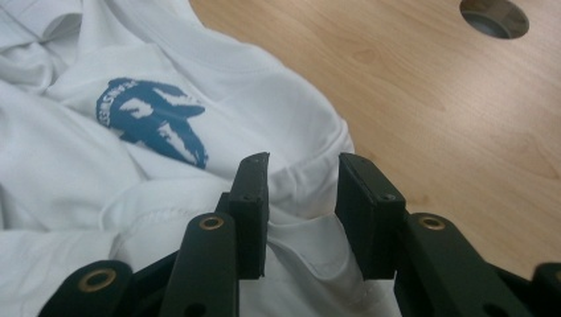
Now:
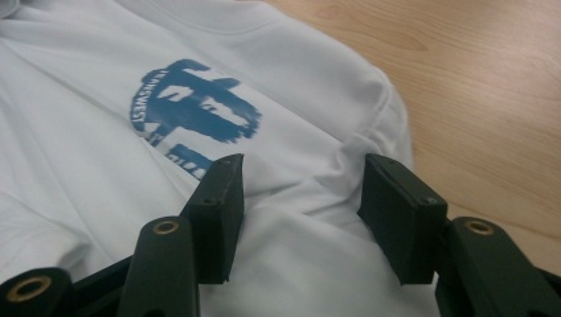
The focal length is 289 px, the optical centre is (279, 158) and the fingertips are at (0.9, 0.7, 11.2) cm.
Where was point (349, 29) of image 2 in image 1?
[382, 77]
